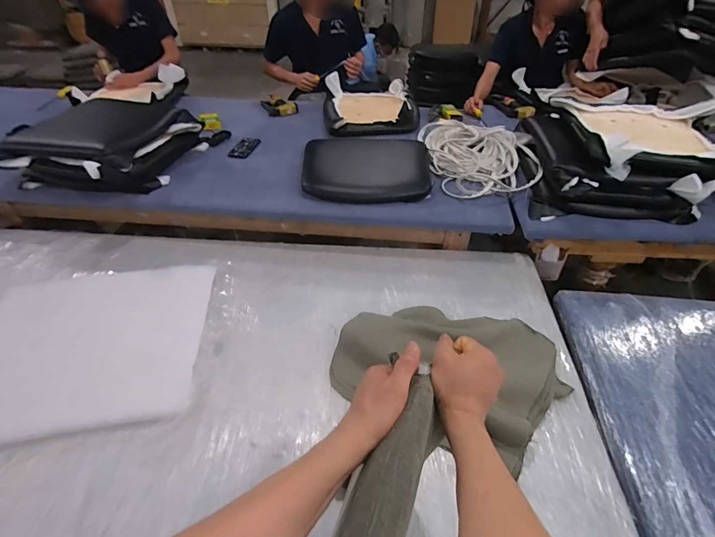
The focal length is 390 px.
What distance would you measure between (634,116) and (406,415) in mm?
1435

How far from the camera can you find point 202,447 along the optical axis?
0.843m

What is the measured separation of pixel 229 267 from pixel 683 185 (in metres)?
1.385

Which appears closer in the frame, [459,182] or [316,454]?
[316,454]

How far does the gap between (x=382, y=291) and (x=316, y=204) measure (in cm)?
41.3

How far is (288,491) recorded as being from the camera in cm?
36.4

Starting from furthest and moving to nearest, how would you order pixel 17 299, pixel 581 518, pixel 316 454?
pixel 17 299
pixel 581 518
pixel 316 454

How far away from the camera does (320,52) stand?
2.121 meters

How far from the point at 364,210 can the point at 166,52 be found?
5.364 ft

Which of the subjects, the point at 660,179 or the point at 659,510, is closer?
the point at 659,510

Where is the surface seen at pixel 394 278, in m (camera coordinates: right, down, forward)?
(0.116, 0.029, 1.217)

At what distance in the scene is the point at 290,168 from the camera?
151.4cm

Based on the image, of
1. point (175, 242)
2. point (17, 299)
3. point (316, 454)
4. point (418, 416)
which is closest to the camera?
point (316, 454)

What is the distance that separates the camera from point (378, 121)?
5.524ft

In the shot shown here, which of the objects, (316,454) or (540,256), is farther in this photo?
(540,256)

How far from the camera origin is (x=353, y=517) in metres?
0.375

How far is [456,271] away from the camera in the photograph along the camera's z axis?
47.98 inches

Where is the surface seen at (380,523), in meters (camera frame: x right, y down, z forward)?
(0.021, 0.232, 0.358)

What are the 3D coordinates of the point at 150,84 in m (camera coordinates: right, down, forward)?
(-1.056, -0.944, 2.009)

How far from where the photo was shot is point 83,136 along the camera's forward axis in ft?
5.479

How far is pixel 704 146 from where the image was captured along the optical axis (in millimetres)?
1169

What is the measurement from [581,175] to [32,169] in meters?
1.787

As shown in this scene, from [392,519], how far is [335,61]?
2285 mm
